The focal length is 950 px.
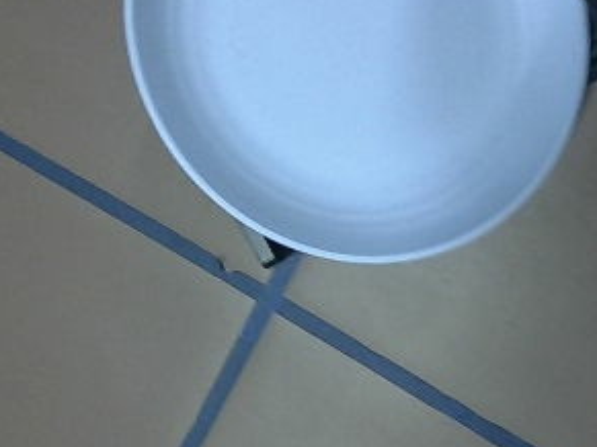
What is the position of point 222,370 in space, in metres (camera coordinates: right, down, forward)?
(-0.039, 0.077, 0.509)

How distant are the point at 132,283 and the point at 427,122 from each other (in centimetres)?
18.6

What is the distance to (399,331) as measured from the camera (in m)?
0.483

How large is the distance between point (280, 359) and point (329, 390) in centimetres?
3.0

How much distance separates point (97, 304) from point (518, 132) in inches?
9.62

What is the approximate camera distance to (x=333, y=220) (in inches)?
16.74

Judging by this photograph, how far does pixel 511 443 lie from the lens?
47.7 cm

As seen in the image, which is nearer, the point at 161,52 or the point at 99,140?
the point at 161,52

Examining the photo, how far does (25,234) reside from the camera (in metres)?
0.523

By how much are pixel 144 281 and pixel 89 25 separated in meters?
0.135

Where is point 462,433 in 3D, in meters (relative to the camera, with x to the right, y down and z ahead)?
(0.084, 0.108, 0.484)

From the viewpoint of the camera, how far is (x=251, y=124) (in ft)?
1.401

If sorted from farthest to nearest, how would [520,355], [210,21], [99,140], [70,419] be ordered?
[70,419] → [99,140] → [520,355] → [210,21]

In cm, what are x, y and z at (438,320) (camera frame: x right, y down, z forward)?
(7.1, 4.9, 47.7)

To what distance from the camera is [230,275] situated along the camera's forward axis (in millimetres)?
499

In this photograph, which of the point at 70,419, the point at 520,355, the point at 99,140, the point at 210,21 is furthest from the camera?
the point at 70,419

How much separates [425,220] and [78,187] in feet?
0.635

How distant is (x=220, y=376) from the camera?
0.510 m

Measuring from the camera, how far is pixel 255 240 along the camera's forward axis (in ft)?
1.586

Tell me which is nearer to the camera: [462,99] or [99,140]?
[462,99]

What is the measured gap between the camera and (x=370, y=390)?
0.491 m

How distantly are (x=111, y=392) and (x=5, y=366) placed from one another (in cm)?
6.2

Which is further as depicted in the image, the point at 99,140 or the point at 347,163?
the point at 99,140
